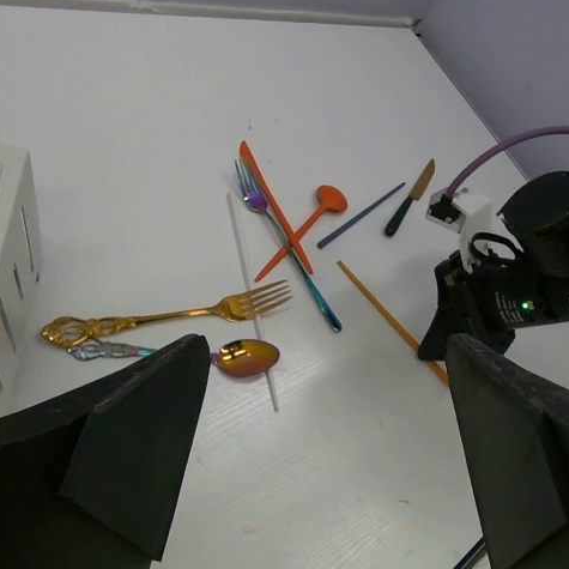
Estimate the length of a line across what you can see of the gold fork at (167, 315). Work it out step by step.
Real size ≈ 21.1 cm
Opposite edges: (44, 336), (291, 295)
Size in the image = √((291 - 44)² + (336 - 295)²) = 250 px
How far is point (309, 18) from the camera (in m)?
0.752
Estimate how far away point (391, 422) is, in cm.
45.2
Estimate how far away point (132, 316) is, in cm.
38.5
